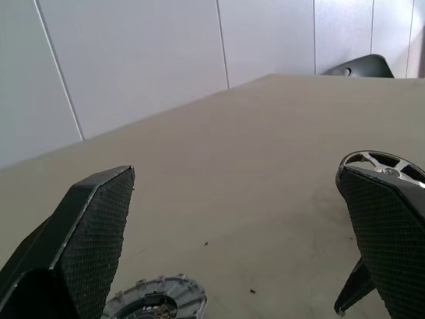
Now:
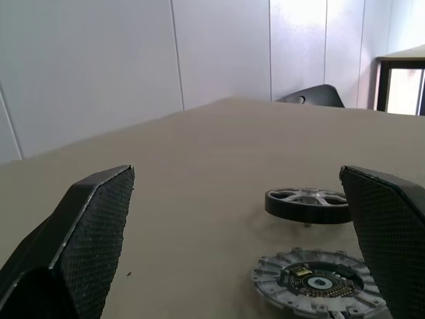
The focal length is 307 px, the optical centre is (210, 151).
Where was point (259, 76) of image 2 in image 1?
[303, 50]
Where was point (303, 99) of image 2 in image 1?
[349, 72]
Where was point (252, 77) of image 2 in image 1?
[295, 51]
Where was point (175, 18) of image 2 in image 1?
out of view
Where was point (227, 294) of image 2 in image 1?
[300, 260]
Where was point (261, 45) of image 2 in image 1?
[304, 17]
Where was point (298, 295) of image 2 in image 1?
hidden
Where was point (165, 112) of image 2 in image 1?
[210, 91]
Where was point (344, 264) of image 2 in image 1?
hidden
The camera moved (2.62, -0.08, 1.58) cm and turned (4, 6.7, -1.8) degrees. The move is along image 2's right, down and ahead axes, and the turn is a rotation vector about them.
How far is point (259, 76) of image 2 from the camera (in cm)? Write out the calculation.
Same point in image 1: (303, 50)
Lens distortion: small
With the camera's turn undone = (303, 50) rotated by (-4, -6.7, 1.8) degrees = (266, 78)
Parallax in x = 266 - 259 = 7 px, too small to triangulate
Estimated depth ~ 98.0 cm
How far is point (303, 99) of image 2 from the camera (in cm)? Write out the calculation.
Same point in image 1: (349, 72)
Lens distortion: small
With the camera's turn undone = (349, 72) rotated by (-4, -6.7, 1.8) degrees = (308, 101)
Parallax in x = 308 - 303 = 5 px, too small to triangulate
Estimated depth ~ 110.9 cm
